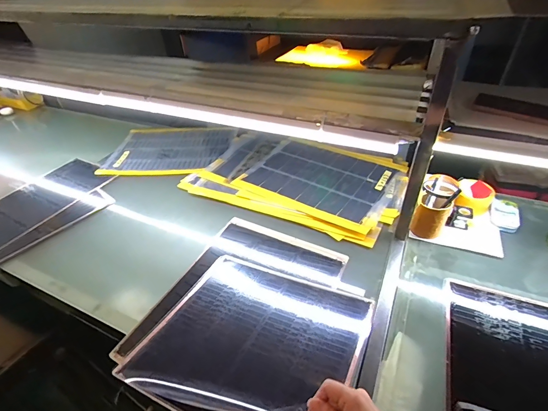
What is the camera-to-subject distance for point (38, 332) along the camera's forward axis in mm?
1264

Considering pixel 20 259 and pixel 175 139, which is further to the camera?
pixel 175 139

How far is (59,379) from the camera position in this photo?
1121 millimetres

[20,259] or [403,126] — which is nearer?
[403,126]

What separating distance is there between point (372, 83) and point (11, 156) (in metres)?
2.06

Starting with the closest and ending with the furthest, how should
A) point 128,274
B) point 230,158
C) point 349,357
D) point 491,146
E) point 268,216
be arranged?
1. point 349,357
2. point 491,146
3. point 128,274
4. point 268,216
5. point 230,158

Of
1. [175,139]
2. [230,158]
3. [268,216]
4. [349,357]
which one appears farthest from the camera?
[175,139]

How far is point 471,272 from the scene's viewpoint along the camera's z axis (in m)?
0.81

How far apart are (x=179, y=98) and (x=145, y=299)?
0.56 meters

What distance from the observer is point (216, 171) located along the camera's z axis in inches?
46.26

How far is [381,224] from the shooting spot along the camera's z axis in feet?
2.89

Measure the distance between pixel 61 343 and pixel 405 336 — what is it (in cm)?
135.8

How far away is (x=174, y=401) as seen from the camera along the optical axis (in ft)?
1.59

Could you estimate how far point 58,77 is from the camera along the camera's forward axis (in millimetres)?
1165

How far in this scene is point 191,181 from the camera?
1.11 m

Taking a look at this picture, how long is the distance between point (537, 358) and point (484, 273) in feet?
1.12

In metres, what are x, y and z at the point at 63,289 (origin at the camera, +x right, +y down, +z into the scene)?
(-0.513, 0.204, 0.759)

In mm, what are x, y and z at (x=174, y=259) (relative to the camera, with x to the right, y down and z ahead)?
(-284, 153, 887)

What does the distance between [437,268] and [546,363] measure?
46.8 centimetres

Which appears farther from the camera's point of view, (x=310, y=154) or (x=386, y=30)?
(x=310, y=154)

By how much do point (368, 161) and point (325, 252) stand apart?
18.67 inches

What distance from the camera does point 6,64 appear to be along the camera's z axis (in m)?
1.30

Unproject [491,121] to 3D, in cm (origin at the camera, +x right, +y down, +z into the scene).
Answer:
(43.1, -16.5, 61.5)
